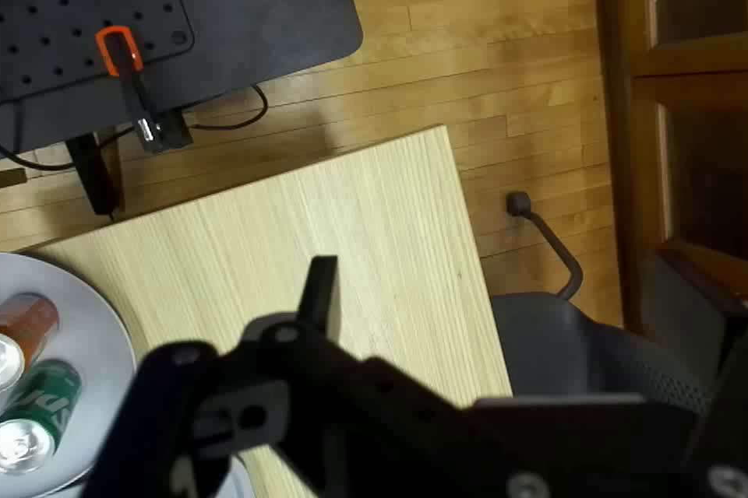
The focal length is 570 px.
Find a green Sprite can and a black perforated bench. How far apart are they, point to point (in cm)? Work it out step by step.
Green Sprite can: pixel (33, 416), depth ≈ 48.3 cm
Black perforated bench: pixel (256, 8), depth ≈ 52.0 cm
Difference across the image ≈ 40.3 cm
Depth difference = 52.0 − 48.3 = 3.7 cm
Distance = √(difference across the image² + depth difference²) = √(40.3² + 3.7²) = 40.5 cm
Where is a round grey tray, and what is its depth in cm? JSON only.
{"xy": [104, 374], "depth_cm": 58.6}
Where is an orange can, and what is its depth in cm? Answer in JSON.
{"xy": [4, 342], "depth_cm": 46.5}
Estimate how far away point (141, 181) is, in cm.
125.0
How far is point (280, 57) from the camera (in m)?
0.53
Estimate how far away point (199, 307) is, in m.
0.60
